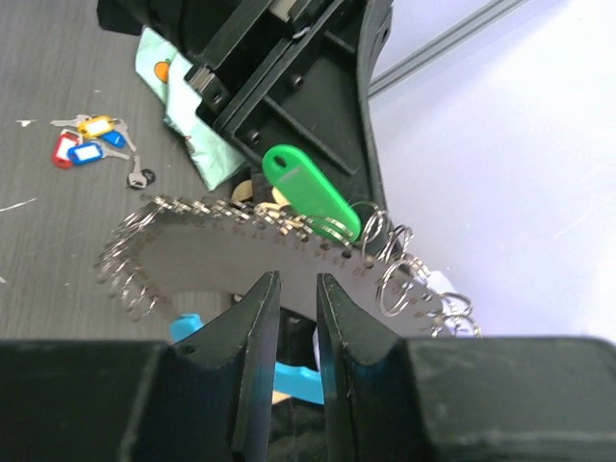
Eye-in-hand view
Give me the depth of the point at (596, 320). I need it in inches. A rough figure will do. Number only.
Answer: 22
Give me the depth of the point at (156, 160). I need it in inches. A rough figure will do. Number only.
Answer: 22
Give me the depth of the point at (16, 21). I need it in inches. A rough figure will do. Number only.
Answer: 19
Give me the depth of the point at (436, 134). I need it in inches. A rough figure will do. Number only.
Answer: 32
